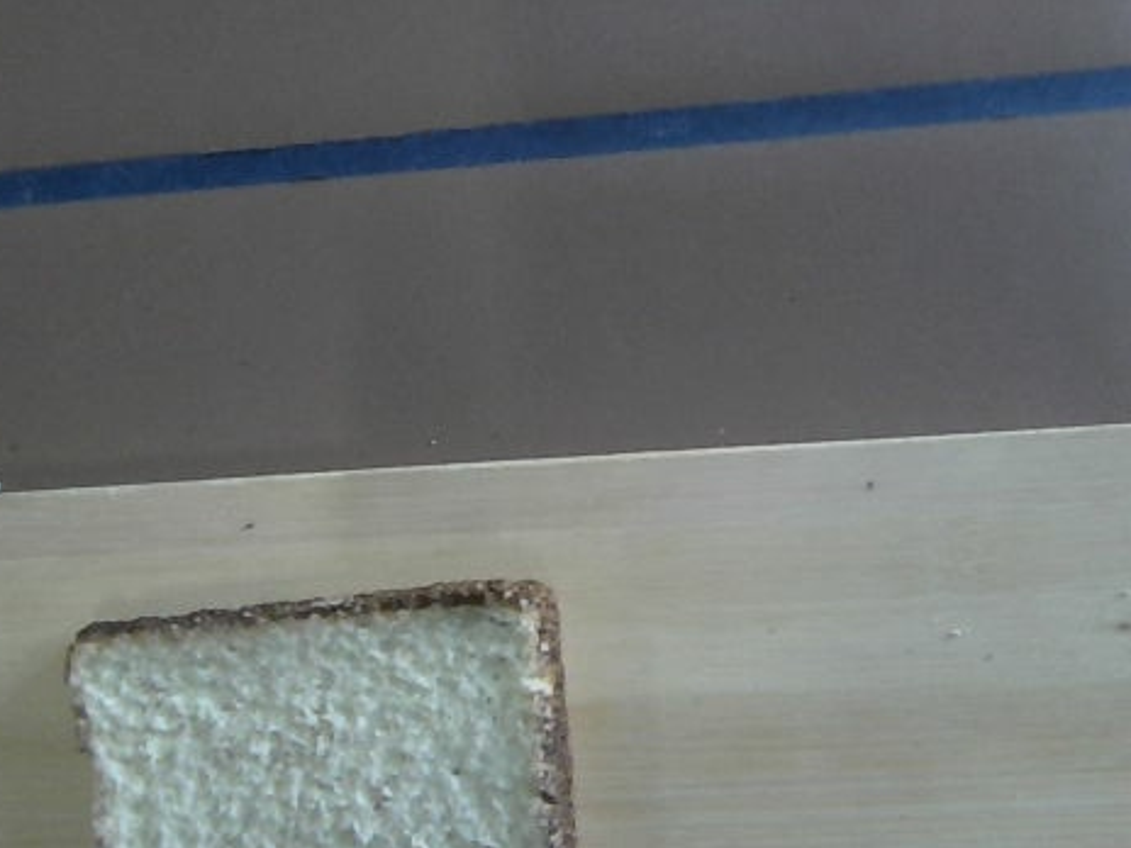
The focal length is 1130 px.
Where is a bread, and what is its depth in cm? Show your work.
Position in the image: (337, 776)
Edge pixels: (95, 820), (569, 781)
Apparent span = sqrt((569 - 95)^2 + (820 - 781)^2) = 476 px
True span ≈ 11.0 cm
Depth = focal length * true span / apparent span = 1130 * 11.0 / 476 = 26.1 cm
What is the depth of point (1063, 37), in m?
0.27
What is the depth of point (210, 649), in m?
0.26
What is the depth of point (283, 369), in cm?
28.3
